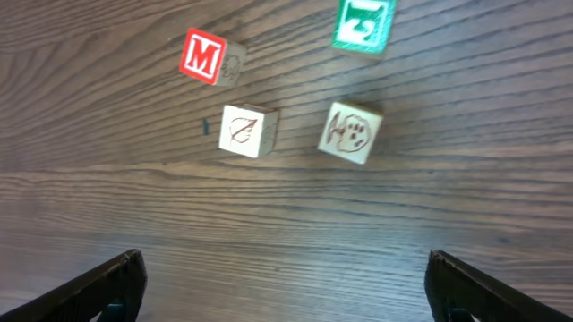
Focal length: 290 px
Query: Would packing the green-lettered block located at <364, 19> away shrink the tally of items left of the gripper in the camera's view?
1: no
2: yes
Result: 1
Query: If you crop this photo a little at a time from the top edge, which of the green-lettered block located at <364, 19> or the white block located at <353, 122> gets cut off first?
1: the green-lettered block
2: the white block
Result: 1
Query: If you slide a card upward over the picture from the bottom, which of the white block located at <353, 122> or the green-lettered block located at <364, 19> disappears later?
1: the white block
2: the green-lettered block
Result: 2
